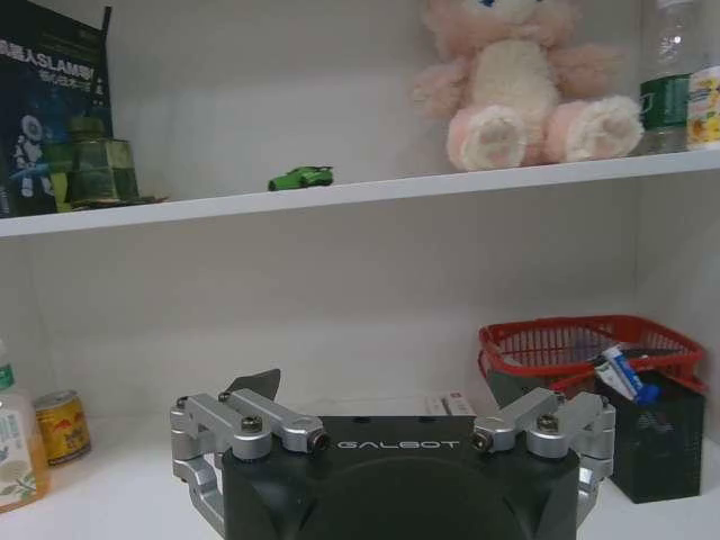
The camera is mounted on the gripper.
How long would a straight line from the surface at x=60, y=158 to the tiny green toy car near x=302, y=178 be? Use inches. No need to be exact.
about 13 in
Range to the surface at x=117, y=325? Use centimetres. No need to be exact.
about 73 cm
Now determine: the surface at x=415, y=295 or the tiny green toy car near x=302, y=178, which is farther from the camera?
the surface at x=415, y=295
